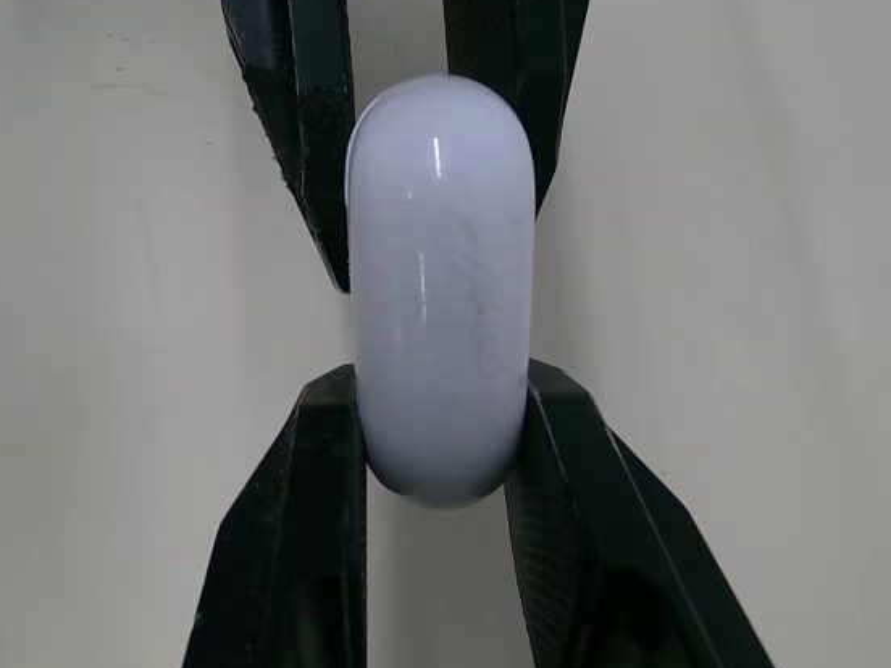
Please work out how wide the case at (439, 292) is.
Approximately 2.1 centimetres
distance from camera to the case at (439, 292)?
Approximately 6.7 centimetres
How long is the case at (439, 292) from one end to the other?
Approximately 5.1 centimetres
